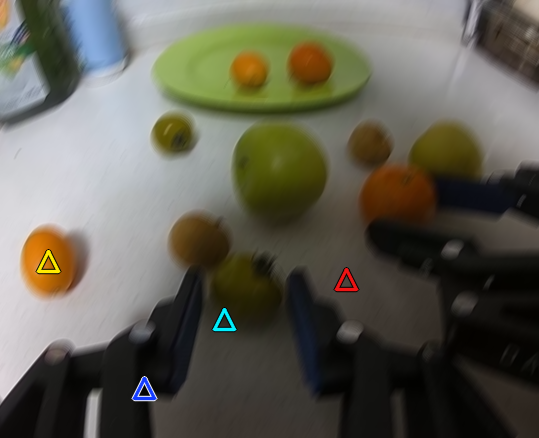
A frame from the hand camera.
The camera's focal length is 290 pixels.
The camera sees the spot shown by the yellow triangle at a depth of 0.11 m.
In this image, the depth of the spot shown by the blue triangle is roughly 0.06 m.
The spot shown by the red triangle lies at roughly 0.14 m from the camera.
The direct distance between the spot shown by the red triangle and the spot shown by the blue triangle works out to 0.10 m.
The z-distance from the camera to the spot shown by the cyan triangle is 0.12 m.
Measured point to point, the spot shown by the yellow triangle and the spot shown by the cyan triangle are 0.09 m apart.
